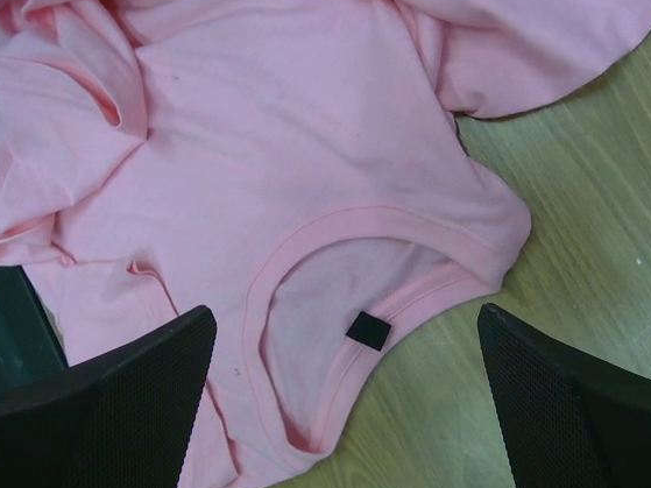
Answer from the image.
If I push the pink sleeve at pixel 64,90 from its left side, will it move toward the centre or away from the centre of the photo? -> Toward the centre
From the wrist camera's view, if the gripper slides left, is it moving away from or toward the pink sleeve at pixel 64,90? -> Toward
